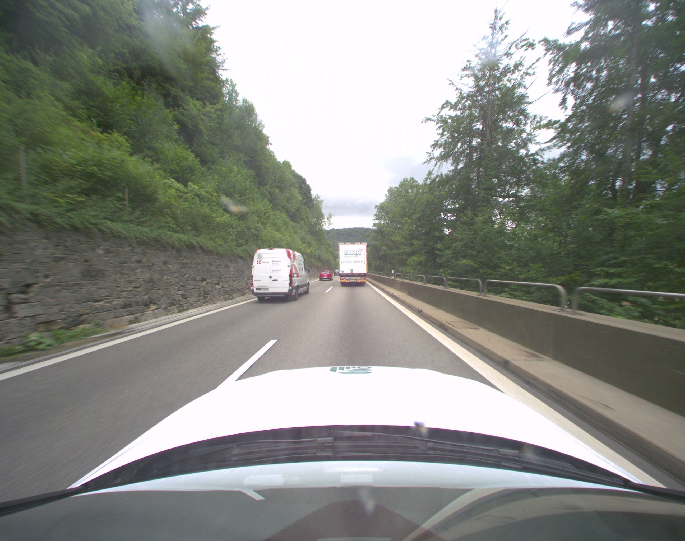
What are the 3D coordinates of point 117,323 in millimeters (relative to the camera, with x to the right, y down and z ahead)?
(-6074, 1423, 6777)

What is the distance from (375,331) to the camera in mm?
6310

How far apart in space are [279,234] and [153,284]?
2229 centimetres

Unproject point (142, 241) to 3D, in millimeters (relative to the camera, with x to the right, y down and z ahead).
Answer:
(-6736, -900, 8430)

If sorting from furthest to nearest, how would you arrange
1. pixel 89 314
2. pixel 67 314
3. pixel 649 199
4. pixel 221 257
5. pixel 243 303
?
pixel 221 257
pixel 243 303
pixel 649 199
pixel 89 314
pixel 67 314

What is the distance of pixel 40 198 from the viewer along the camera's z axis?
6.01 m

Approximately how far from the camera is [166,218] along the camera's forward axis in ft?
34.4

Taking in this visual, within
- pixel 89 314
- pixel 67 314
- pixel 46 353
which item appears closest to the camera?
pixel 46 353

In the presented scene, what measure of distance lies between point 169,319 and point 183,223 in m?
5.01

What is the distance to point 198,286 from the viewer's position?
10.8 meters

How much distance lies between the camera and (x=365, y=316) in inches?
330

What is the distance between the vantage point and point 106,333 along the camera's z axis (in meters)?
6.27

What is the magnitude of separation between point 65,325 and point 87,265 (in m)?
1.60

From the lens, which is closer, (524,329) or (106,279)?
(524,329)

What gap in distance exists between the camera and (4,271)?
16.0 feet

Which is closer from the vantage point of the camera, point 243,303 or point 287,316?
point 287,316

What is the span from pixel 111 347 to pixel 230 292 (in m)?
8.21

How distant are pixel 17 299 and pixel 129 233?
3.45m

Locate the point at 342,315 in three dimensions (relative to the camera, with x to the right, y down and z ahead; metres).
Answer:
(-0.15, 1.52, 8.42)

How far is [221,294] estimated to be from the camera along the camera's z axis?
12.5 meters

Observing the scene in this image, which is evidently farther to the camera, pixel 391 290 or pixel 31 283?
pixel 391 290

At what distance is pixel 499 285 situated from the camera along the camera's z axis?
53.4ft

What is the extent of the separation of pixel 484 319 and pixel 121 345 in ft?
25.7
